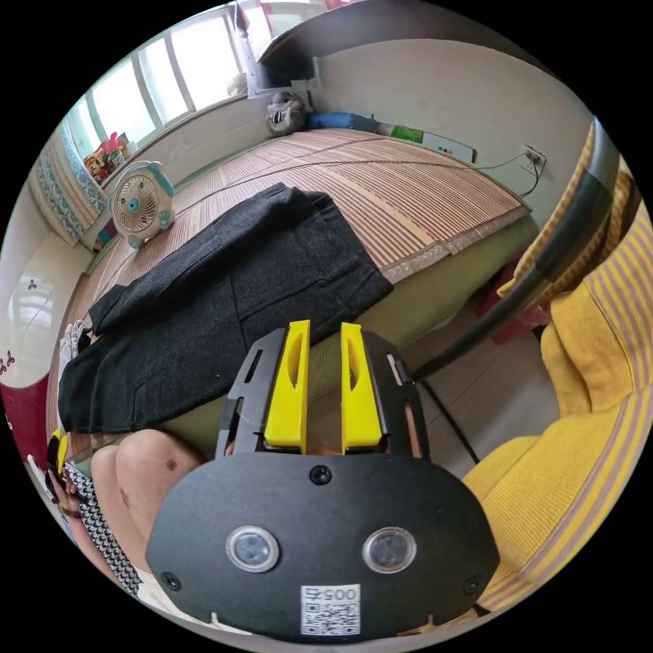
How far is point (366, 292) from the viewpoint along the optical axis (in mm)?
279

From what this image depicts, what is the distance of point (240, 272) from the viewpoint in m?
0.339

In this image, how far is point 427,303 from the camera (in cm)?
33.6

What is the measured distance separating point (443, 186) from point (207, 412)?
2.684 ft

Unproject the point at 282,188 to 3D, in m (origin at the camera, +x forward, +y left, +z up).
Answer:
(0.444, 0.128, 0.397)

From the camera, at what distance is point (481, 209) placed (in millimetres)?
363

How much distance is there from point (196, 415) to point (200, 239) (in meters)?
0.455

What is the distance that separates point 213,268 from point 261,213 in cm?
16.3

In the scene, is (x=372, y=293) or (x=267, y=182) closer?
(x=372, y=293)

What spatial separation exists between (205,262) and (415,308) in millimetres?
439

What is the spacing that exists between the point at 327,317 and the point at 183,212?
0.908 metres

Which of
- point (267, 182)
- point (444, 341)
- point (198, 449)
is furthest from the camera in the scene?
point (444, 341)

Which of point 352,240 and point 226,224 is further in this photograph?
point 226,224

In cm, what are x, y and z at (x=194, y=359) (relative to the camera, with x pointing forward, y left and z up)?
(28.5, 23.3, -5.1)

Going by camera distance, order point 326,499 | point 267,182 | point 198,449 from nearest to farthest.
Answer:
point 326,499 < point 198,449 < point 267,182

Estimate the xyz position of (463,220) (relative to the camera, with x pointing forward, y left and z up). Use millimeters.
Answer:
(350, -330, 267)

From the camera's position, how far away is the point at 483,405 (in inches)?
26.59

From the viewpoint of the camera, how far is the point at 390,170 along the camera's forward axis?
0.472m

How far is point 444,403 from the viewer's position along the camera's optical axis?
72.1cm

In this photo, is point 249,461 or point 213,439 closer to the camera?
point 249,461

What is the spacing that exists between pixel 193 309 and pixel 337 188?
467 mm

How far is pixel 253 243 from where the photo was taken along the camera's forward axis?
35.6 cm

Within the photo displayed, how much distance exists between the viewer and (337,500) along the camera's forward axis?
0.129 feet
